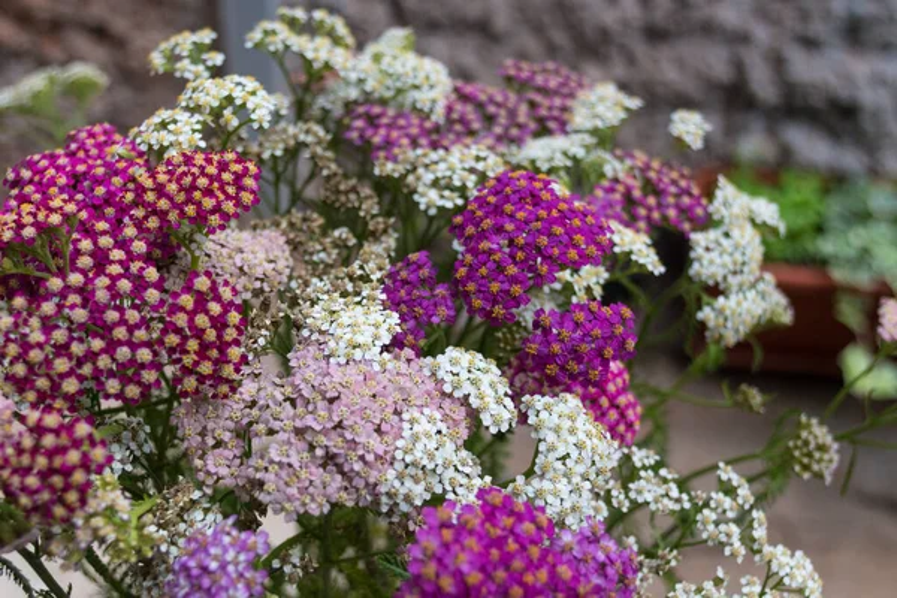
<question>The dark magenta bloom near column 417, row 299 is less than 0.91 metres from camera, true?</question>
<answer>yes</answer>
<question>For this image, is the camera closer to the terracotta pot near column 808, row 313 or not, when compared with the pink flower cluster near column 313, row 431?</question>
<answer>no</answer>
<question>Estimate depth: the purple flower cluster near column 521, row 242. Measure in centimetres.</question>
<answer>43.2 centimetres</answer>
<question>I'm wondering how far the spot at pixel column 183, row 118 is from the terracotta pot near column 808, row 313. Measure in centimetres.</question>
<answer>67.1 centimetres</answer>
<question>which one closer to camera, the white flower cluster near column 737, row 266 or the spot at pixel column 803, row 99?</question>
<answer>the white flower cluster near column 737, row 266</answer>
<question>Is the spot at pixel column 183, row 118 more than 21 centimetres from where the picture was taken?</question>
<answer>yes</answer>
